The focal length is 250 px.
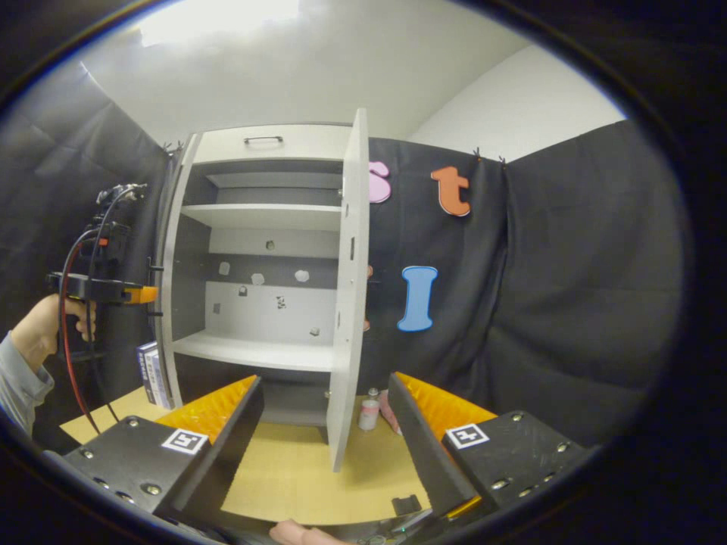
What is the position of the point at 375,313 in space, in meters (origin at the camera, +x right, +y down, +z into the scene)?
(0.053, 0.197, 1.017)

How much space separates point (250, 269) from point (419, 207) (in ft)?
2.510

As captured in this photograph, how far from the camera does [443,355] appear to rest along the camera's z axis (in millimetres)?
1055

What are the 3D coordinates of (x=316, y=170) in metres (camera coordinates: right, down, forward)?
(-0.136, -0.363, 0.689)

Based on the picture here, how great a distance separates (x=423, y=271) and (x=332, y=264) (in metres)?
0.396

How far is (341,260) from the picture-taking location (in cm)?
59.1

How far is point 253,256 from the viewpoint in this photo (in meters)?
0.841

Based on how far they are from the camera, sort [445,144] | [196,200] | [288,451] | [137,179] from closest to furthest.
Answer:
[288,451] → [196,200] → [137,179] → [445,144]

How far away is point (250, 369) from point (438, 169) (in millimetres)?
1298

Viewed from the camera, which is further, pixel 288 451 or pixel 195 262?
pixel 195 262

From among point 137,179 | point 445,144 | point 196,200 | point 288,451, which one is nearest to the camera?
point 288,451

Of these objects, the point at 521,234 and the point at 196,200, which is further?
the point at 521,234

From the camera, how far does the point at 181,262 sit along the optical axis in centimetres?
59.6

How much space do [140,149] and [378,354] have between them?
1.803 meters

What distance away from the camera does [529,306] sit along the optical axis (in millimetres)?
869

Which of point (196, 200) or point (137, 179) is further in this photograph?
point (137, 179)

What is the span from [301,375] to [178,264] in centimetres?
64.7

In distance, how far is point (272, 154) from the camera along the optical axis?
580 millimetres

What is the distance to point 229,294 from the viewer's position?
2.683 feet

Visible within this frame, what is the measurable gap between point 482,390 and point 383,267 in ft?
2.953

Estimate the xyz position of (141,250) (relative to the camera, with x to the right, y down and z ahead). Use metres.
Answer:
(-1.207, -0.155, 0.916)

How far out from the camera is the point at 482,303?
1041mm

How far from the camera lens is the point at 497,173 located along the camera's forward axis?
1.038m
